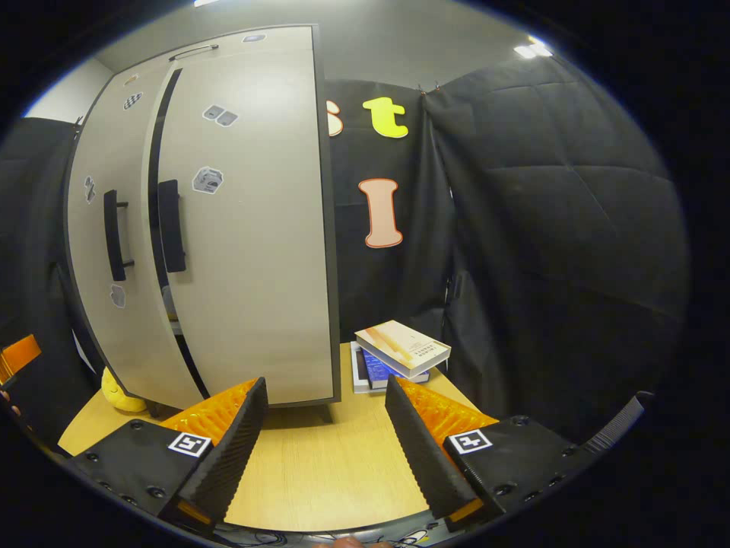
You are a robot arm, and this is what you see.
When you look at this photo, can you tell me which of the two, the surface at x=351, y=445 or the surface at x=182, y=159, is positioned farther away from the camera that took it?
(1) the surface at x=182, y=159 (2) the surface at x=351, y=445
Answer: (2) the surface at x=351, y=445
When you look at this photo, can you tell me which of the two, the surface at x=265, y=286 or the surface at x=176, y=264, is positioned farther away from the camera that took it?
(1) the surface at x=176, y=264 (2) the surface at x=265, y=286
Answer: (2) the surface at x=265, y=286
When you look at this photo, can you tell me which of the two, the surface at x=164, y=202 or the surface at x=248, y=194, is positioned farther away from the camera that took it?
(1) the surface at x=164, y=202 (2) the surface at x=248, y=194
Answer: (2) the surface at x=248, y=194
how far is it the surface at x=351, y=445 to the surface at x=248, y=194
(1) 14.9 centimetres (2) 59.7 centimetres (3) 23.7 centimetres (4) 37.6 centimetres
Answer: (2) 59.7 centimetres
what is distance of the surface at x=451, y=295 to the camera
(1) 211.1 centimetres (2) 101.5 centimetres (3) 439.2 centimetres (4) 913.6 centimetres
Answer: (2) 101.5 centimetres
